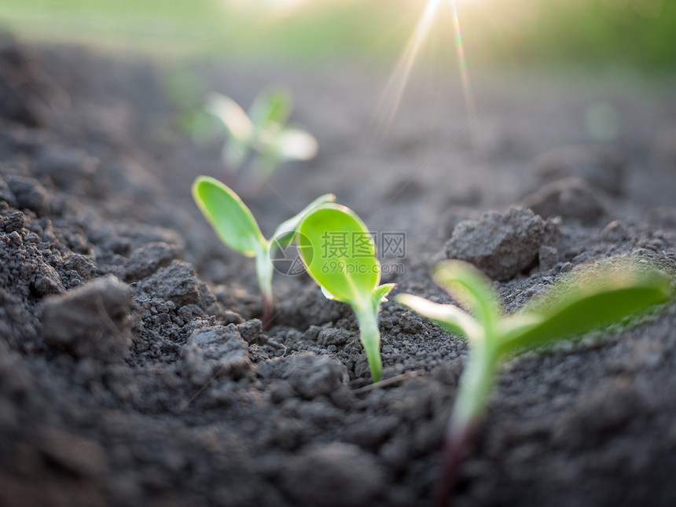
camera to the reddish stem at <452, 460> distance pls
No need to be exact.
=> Close to 96mm.
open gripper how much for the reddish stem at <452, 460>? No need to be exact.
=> Best guess: 3mm.
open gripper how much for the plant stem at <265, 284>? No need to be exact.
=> I'd say 3mm.
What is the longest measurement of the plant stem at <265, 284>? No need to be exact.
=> Somewhere around 22mm.
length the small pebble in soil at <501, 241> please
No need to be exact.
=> About 29mm.
